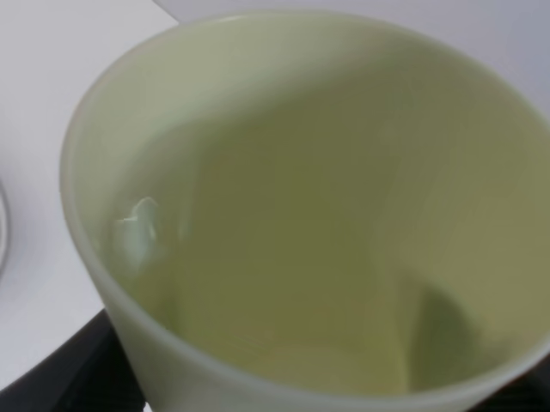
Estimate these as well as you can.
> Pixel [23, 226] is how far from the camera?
The depth is 25.8 centimeters.
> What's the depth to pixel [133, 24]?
Close to 33.5 centimeters.
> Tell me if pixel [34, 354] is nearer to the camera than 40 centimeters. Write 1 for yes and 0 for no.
1
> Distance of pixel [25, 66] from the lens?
That's 27.8 centimeters.
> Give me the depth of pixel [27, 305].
The depth is 25.0 centimeters.
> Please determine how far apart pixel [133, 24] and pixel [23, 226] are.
About 15.2 centimeters, straight-line.
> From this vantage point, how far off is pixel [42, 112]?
About 27.8 centimeters.
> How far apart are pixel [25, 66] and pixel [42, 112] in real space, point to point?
It comes to 2.6 centimeters.
